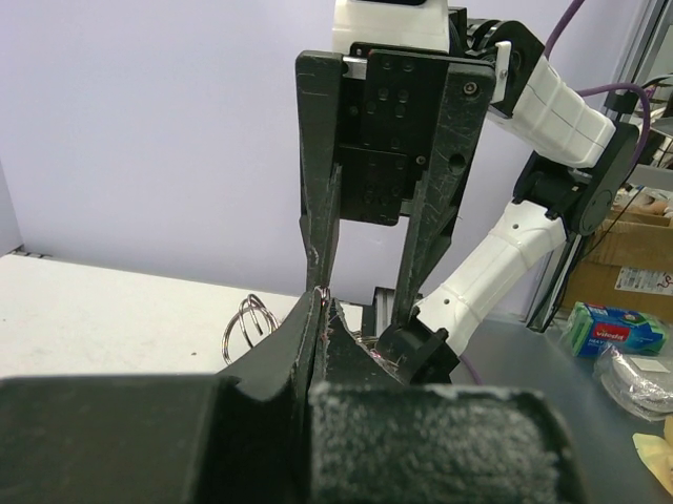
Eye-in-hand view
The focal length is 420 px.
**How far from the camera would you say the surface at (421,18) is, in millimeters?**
188 millimeters

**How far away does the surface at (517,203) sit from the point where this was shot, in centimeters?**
45.8 centimeters

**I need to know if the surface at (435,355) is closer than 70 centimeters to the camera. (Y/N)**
Y

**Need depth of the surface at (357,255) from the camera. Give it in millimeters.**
785 millimeters

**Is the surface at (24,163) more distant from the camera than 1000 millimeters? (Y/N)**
N

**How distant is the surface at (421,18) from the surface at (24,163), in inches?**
32.9 inches

